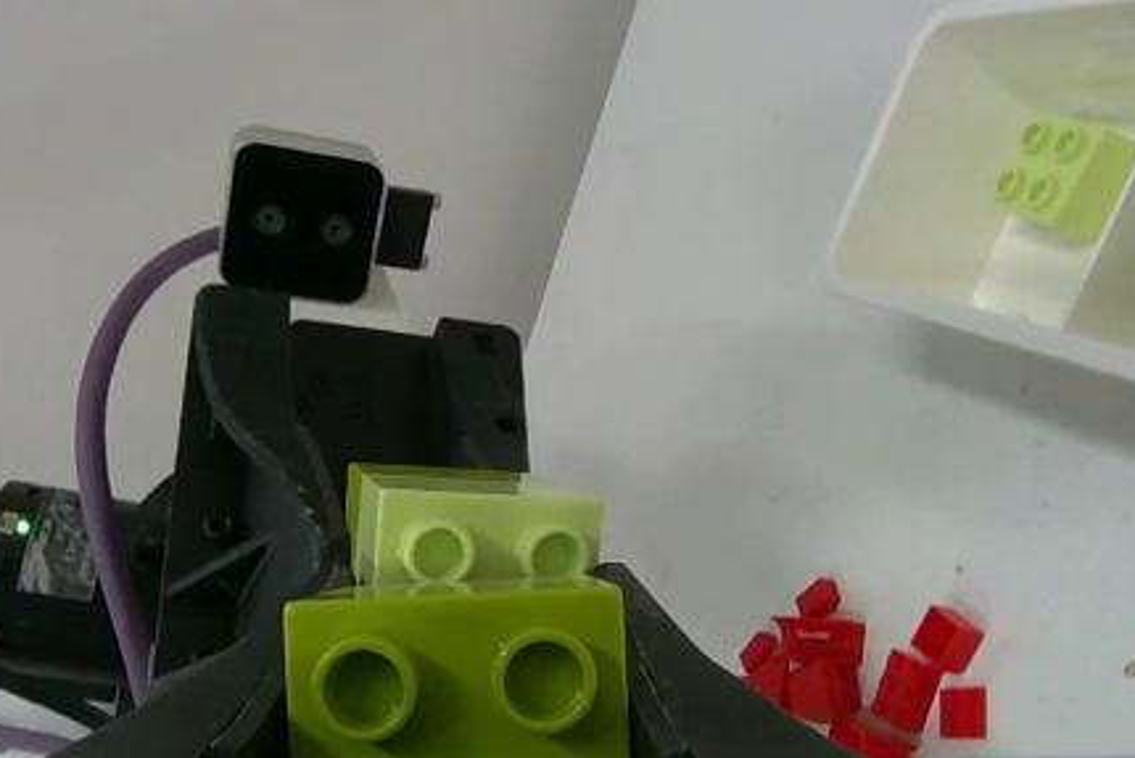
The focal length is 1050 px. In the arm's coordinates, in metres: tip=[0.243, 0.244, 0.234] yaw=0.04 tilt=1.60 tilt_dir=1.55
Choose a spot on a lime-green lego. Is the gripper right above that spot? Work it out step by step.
Lime-green lego: pixel (452, 709)
Going straight down, the gripper lands: right of the picture
Offset right in the picture ≈ 0.030 m, ignoring height (the point only appears left of the landing spot because of the viewpoint)
Offset up in the picture ≈ -0.040 m
Picture right, in the arm's axes = (cos(yaw), sin(yaw)) = (cos(0.04), sin(0.04)) = (0.999, 0.040)
Picture up, in the arm's axes = (-sin(yaw), cos(yaw)) = (-0.040, 0.999)
Move = offset right · picture right + offset up · picture up = 0.030 · (0.999, 0.040) + (-0.040) · (-0.040, 0.999) = (0.032, -0.039) m
Target = tip + move = (0.243, 0.244) + (0.032, -0.039) = (0.275, 0.205) m
Distance to move = √(0.032² + (-0.039)²) = 0.050 m
Lined up (within 0.02 m)? 0.050 ≥ 0.02, so no
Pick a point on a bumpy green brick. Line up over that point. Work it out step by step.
Bumpy green brick: pixel (1070, 172)
Going straight down, the gripper lands: right of the picture
Offset right in the picture ≈ 0.037 m, ignoring height (the point only appears left of the landing spot because of the viewpoint)
Offset up in the picture ≈ 0.187 m
Picture right, in the arm's axes = (cos(yaw), sin(yaw)) = (cos(0.04), sin(0.04)) = (0.999, 0.040)
Picture up, in the arm's axes = (-sin(yaw), cos(yaw)) = (-0.040, 0.999)
Move = offset right · picture right + offset up · picture up = 0.037 · (0.999, 0.040) + 0.187 · (-0.040, 0.999) = (0.029, 0.188) m
Target = tip + move = (0.243, 0.244) + (0.029, 0.188) = (0.272, 0.432) m
Distance to move = √(0.029² + 0.188²) = 0.190 m
Lined up to begin with (within 0.02 m)? 0.190 ≥ 0.02, so no
